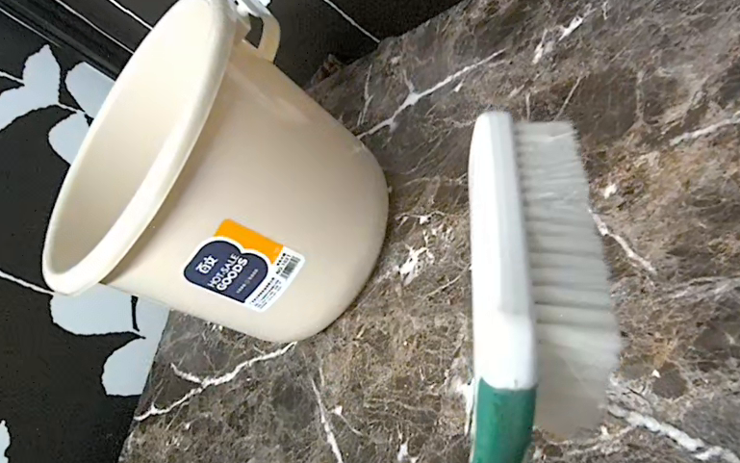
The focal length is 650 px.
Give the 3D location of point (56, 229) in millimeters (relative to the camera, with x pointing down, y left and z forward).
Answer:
(1, 224, 501)

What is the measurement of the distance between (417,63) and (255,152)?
22.4 cm

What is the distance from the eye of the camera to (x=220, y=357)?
0.625m

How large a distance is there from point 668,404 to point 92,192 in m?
0.440

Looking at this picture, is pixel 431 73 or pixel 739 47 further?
pixel 431 73

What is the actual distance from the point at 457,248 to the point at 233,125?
16.3cm

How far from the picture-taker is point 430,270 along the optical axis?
454 mm

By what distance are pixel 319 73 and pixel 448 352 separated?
1.338 ft

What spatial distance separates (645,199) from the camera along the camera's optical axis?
34.2 cm

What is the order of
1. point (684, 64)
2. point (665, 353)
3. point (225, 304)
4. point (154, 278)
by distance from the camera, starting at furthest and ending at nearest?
point (225, 304) → point (154, 278) → point (684, 64) → point (665, 353)

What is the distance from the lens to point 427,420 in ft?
1.296

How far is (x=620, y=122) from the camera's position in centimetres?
37.9

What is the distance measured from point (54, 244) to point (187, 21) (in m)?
0.176

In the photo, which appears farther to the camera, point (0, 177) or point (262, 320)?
point (0, 177)

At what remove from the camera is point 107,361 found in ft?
2.537

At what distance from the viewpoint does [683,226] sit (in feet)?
1.042

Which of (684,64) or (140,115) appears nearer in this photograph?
(684,64)

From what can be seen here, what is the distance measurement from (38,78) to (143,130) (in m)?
0.320

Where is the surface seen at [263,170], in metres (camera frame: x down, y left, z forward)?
(-0.034, 0.064, 0.421)

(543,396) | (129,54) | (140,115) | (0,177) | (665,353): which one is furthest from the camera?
(129,54)

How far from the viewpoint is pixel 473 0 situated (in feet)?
1.839

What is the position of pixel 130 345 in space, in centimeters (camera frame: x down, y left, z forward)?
(12.8, 27.7, 79.5)

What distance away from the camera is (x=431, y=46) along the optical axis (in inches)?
22.85
